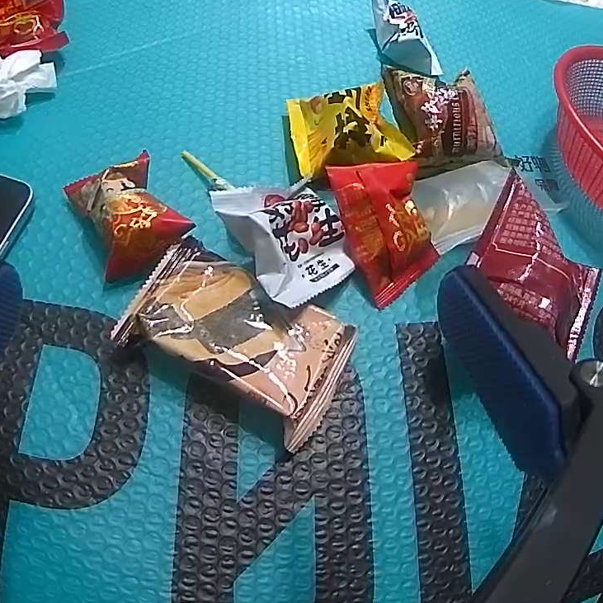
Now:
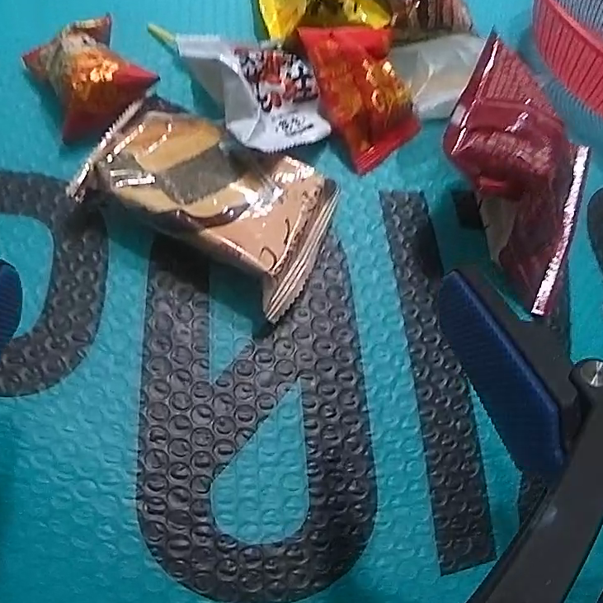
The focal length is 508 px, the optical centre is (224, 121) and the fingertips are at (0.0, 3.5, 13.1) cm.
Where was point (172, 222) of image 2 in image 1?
[206, 369]
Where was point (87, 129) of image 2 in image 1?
[129, 271]
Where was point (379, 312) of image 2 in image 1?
[388, 439]
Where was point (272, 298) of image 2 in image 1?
[292, 434]
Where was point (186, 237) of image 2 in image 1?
[219, 381]
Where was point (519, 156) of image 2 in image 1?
[524, 306]
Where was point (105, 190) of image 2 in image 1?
[147, 337]
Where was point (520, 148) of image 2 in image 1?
[526, 298]
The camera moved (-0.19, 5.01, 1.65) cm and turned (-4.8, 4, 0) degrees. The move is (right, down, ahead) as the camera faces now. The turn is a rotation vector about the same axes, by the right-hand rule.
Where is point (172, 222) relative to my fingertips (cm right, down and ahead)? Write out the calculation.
Match in image 1: (206, 369)
Lens distortion: too large to triangulate
Depth by eye ≈ 18.5 cm
Right of the camera ≈ -2.0 cm
Down from the camera ≈ 3.8 cm
Offset = (right, down, depth) - fingertips = (-2.0, 3.8, 18.5) - (0.0, 3.5, 13.1) = (-2.0, 0.3, 5.4) cm
Between the fingers? no
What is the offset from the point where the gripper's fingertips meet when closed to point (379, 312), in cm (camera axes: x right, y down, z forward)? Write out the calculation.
Match in image 1: (388, 439)
Lens distortion: too large to triangulate
Depth by eye ≈ 18.7 cm
Right of the camera ≈ 6.2 cm
Down from the camera ≈ 7.7 cm
Offset = (right, down, depth) - fingertips = (6.2, 7.7, 18.7) - (0.0, 3.5, 13.1) = (6.2, 4.2, 5.6) cm
Between the fingers? no
